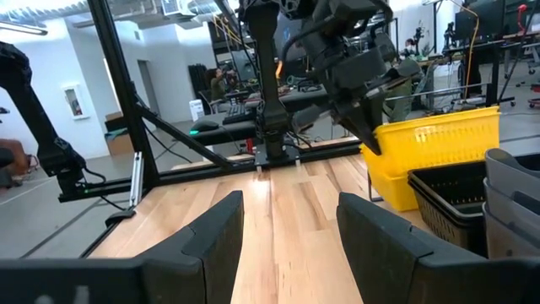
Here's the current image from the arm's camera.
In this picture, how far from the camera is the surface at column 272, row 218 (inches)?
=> The surface at column 272, row 218 sits about 20.0 in away.
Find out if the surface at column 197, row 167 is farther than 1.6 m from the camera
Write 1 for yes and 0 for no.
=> 0
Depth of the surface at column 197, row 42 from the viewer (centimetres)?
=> I'd estimate 454.4 cm.
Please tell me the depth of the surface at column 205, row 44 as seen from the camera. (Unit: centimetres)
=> The depth is 455.0 cm.
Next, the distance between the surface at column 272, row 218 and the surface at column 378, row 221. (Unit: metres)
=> It comes to 0.443 m.
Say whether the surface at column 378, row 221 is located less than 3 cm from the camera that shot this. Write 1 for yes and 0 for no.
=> 0
